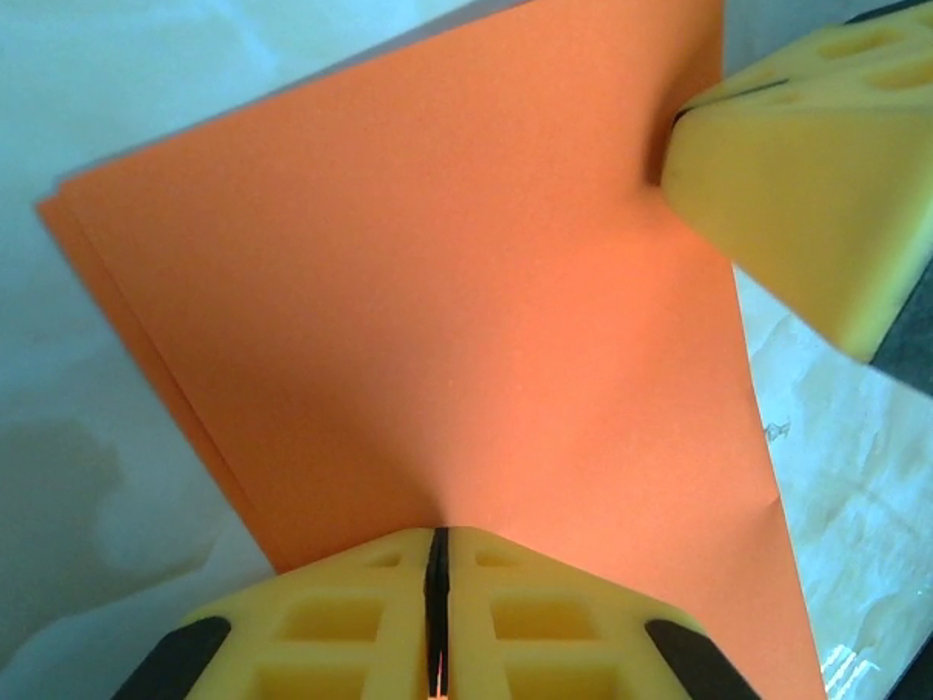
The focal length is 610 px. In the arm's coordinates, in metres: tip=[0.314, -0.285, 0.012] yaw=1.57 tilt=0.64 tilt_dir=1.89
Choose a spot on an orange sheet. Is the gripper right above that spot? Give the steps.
Orange sheet: at (407, 288)
Spot straight below the gripper: (434, 555)
Error right in the picture: about -0.005 m
Error up in the picture: about 0.043 m
Picture right, in the arm's axes = (cos(yaw), sin(yaw)) = (cos(1.57), sin(1.57)) = (0.001, 1.000)
Picture up, in the arm's axes = (-sin(yaw), cos(yaw)) = (-1.000, 0.001)
Move = error right * picture right + error up * picture up = -0.005 * (0.001, 1.000) + 0.043 * (-1.000, 0.001) = (-0.043, -0.005) m
Target = tip + move = (0.314, -0.285) + (-0.043, -0.005) = (0.271, -0.290) m
Length of the move = sqrt((-0.043)^2 + (-0.005)^2) = 0.043 m
Lined up (within 0.02 m)? 0.043 >= 0.02, so no
